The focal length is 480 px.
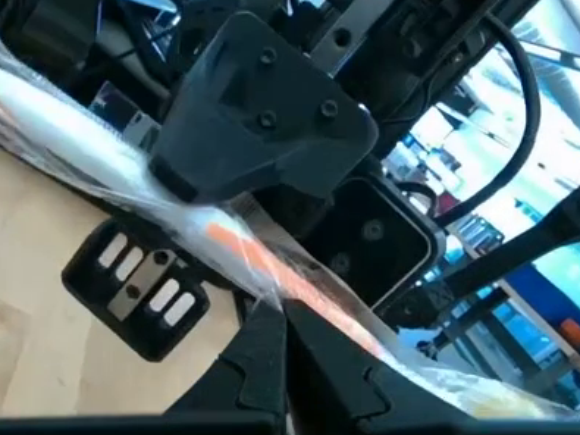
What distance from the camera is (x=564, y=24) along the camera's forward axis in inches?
177.23

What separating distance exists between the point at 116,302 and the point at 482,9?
0.547ft

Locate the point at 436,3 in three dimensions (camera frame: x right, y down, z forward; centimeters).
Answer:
(4.6, -6.8, 15.9)

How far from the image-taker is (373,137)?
14.8cm

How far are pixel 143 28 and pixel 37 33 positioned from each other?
54.7cm

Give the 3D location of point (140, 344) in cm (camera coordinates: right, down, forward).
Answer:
(-6.2, 5.3, 19.0)

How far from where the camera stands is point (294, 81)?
0.469ft

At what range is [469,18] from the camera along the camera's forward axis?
0.16 metres

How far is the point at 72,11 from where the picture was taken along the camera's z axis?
0.43 metres

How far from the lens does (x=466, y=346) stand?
405.9 cm

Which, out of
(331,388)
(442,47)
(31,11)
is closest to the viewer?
(331,388)

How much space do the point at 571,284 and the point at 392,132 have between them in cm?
410.8

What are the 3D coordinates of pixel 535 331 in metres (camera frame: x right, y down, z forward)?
(1.779, 0.837, 3.661)

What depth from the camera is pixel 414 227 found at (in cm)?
18.7

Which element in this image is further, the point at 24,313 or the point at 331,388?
the point at 24,313

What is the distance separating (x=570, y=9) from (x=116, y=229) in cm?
518.9

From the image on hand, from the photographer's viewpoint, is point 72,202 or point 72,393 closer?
point 72,393

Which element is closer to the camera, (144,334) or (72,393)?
(144,334)

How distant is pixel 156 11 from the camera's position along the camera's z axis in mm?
1118

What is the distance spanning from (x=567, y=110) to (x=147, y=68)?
4.87 meters

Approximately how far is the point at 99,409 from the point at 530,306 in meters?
3.76

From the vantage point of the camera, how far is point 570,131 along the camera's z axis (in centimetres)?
481.0

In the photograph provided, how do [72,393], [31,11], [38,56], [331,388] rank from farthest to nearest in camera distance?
[38,56] → [31,11] → [72,393] → [331,388]
